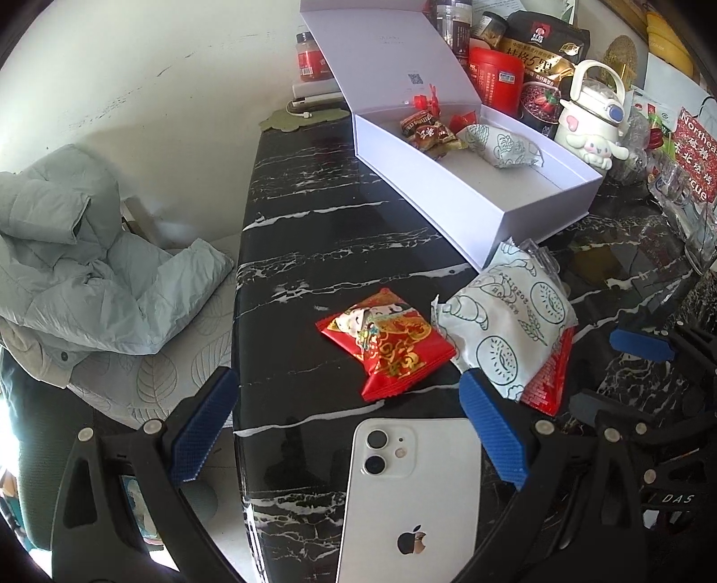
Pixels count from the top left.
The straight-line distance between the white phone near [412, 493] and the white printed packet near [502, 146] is 348 mm.
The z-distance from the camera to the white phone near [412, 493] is 109 mm.
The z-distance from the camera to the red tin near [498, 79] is 301 mm.
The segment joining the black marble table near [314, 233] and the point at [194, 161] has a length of 523 mm.
